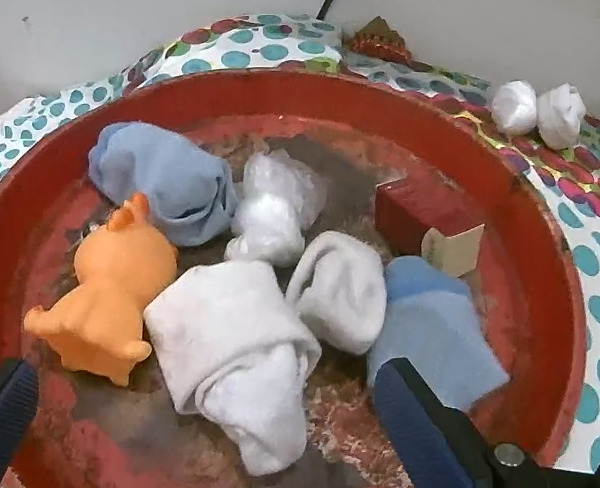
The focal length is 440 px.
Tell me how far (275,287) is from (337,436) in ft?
0.233

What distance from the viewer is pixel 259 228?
0.210 m

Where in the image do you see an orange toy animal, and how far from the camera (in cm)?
(108,298), 16.3 cm

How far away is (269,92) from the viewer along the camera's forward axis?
12.53 inches

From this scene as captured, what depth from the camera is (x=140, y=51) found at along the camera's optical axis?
1.690 feet

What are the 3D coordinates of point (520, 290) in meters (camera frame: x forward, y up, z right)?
(0.239, -0.027, 0.133)

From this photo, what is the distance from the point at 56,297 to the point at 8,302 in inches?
1.11

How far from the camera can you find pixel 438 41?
0.412 metres

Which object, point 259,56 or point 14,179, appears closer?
point 14,179

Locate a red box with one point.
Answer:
(430, 219)

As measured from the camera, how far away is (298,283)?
7.71 inches

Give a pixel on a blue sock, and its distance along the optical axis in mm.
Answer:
[164, 183], 213 mm

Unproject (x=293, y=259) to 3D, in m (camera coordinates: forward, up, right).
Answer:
(0.213, -0.008, -0.003)

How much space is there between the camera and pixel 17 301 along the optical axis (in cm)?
20.2

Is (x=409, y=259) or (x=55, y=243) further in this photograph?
(x=55, y=243)

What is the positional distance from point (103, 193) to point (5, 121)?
1.491 feet

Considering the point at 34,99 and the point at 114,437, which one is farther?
the point at 34,99

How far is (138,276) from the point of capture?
6.91 inches

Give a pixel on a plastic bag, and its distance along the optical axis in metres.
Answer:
(273, 212), 0.212 metres

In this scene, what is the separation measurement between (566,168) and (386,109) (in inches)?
6.98

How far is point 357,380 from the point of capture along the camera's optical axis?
0.651 ft

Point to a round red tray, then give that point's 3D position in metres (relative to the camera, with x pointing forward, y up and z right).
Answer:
(558, 298), at (0.206, -0.028, 0.139)
